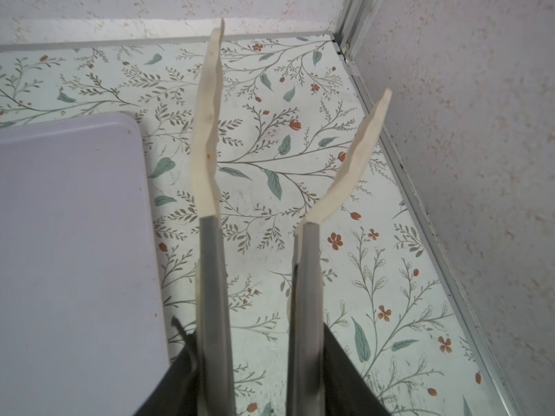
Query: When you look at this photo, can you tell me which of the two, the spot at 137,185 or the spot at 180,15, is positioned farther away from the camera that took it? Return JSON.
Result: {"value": "spot at 180,15"}
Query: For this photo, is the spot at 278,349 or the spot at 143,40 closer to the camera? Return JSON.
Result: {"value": "spot at 278,349"}
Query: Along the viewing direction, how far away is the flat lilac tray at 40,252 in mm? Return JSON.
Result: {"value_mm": 206}
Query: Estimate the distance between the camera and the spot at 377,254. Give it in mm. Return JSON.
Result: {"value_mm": 262}
